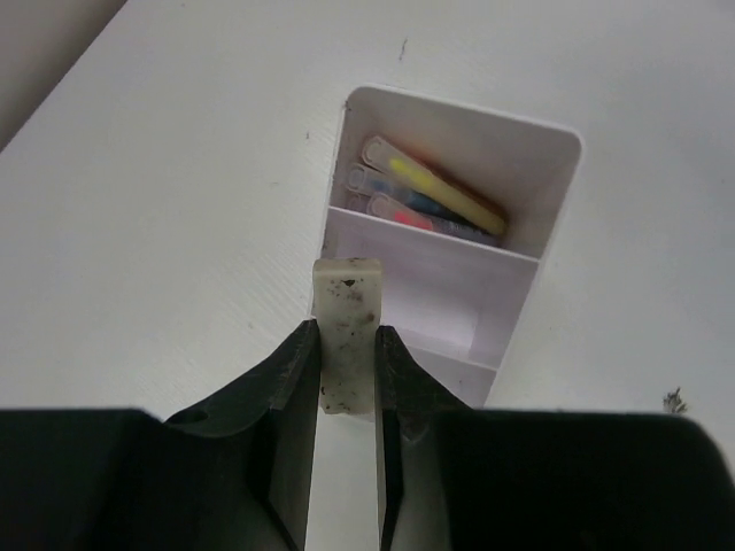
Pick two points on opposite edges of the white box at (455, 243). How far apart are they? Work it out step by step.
Physical size ≈ 9.4 cm
Edge pixels: (330, 196), (535, 273)
Size in pixels = √((535 - 330)² + (273 - 196)²) = 219 px
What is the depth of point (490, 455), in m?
0.032
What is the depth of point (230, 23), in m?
0.326
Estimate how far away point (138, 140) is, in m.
0.329
